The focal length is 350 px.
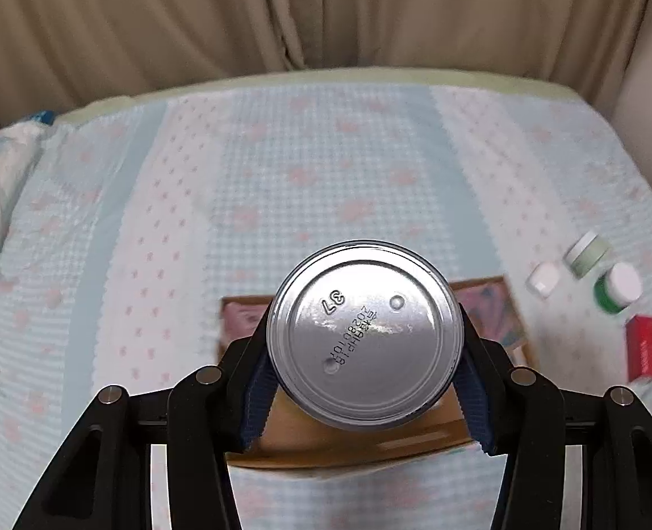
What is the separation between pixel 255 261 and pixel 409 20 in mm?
602

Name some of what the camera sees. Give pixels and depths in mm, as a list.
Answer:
- flat red box (643, 348): 309 mm
- silver-bottomed metal can (366, 335): 95 mm
- small white case (544, 280): 404 mm

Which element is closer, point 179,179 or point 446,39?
point 179,179

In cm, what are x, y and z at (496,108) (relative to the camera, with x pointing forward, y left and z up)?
(61.8, -35.7, 33.0)

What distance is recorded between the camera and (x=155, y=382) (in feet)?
1.164

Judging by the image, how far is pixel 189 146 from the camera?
1.866 ft

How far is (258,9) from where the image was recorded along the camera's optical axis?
571 mm

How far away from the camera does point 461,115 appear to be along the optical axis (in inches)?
23.64

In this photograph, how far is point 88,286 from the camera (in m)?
0.421

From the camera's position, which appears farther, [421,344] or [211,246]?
[211,246]

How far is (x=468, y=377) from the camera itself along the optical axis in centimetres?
8.5

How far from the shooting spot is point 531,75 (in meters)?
0.678

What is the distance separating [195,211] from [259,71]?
422mm

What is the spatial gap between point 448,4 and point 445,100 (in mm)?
232

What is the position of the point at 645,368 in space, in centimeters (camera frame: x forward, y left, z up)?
(29.4, -40.7, -15.4)

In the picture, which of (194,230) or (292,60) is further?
(292,60)

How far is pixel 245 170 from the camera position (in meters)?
0.529

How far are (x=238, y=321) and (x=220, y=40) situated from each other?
638mm
